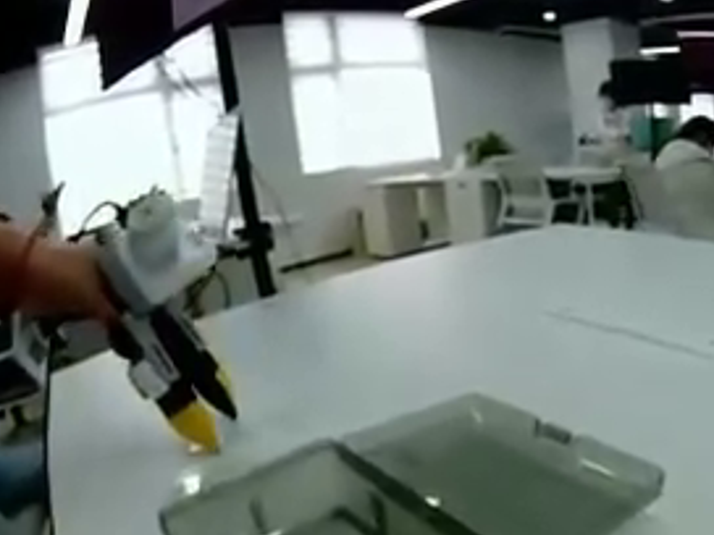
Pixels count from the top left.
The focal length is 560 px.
Taking the spot at [80, 253] as the reference, the spot at [644, 45] is farther away by 509 cm.
The spot at [51, 276] is at a depth of 37 cm.
In this image, the depth of the spot at [135, 182] is roughly 464 cm.
The straight-line distance between the spot at [135, 182] and the spot at [549, 274] is 450 cm.
From the viewpoint of this photo, the spot at [400, 11] is 567 cm away.
